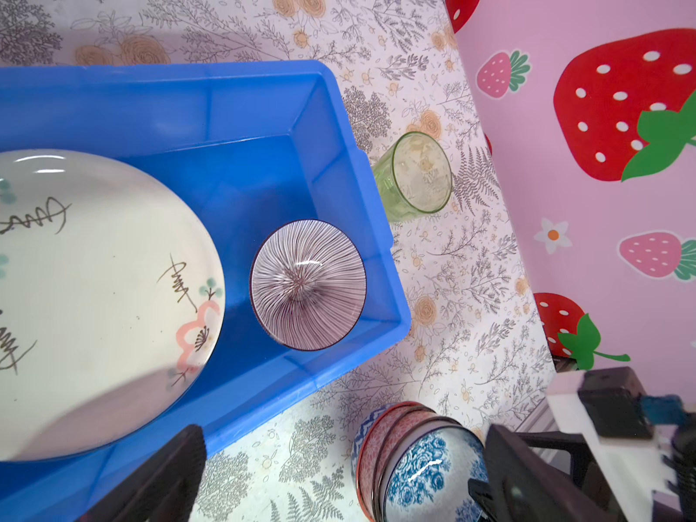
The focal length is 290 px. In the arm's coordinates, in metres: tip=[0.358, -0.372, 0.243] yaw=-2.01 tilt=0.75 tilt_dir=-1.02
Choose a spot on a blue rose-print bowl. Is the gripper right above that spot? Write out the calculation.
Blue rose-print bowl: at (426, 490)
Going straight down, the gripper lands at: (240, 360)
Error right in the picture ≈ 0.188 m
Error up in the picture ≈ -0.133 m
Picture right, in the arm's axes = (cos(yaw), sin(yaw)) = (cos(-2.01), sin(-2.01)) = (-0.425, -0.905)
Picture up, in the arm's axes = (-sin(yaw), cos(yaw)) = (0.905, -0.425)
Move = error right × picture right + error up × picture up = 0.188 × (-0.425, -0.905) + (-0.133) × (0.905, -0.425) = (-0.200, -0.114) m
Target = tip + move = (0.358, -0.372) + (-0.200, -0.114) = (0.158, -0.486) m
Length of the move = √((-0.200)² + (-0.114)²) = 0.230 m
Lined up (within 0.02 m)? 0.230 ≥ 0.02, so no
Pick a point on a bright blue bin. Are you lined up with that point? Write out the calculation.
Bright blue bin: at (238, 133)
Going straight down, the gripper lands at: (240, 360)
Error right in the picture ≈ -0.015 m
Error up in the picture ≈ 0.212 m
Picture right, in the arm's axes = (cos(yaw), sin(yaw)) = (cos(-2.01), sin(-2.01)) = (-0.425, -0.905)
Picture up, in the arm's axes = (-sin(yaw), cos(yaw)) = (0.905, -0.425)
Move = error right × picture right + error up × picture up = -0.015 × (-0.425, -0.905) + 0.212 × (0.905, -0.425) = (0.198, -0.077) m
Target = tip + move = (0.358, -0.372) + (0.198, -0.077) = (0.556, -0.449) m
Length of the move = √(0.198² + (-0.077)²) = 0.212 m
Lined up (within 0.02 m)? 0.212 ≥ 0.02, so no
